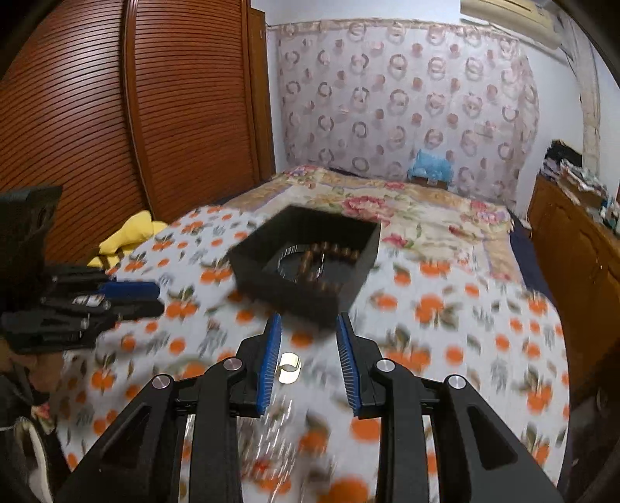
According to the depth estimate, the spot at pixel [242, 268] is 0.23m from the camera.
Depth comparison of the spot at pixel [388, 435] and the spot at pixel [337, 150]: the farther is the spot at pixel [337, 150].
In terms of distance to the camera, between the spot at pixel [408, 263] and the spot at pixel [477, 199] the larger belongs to the spot at pixel [477, 199].
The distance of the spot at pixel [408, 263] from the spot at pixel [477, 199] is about 1.89m.
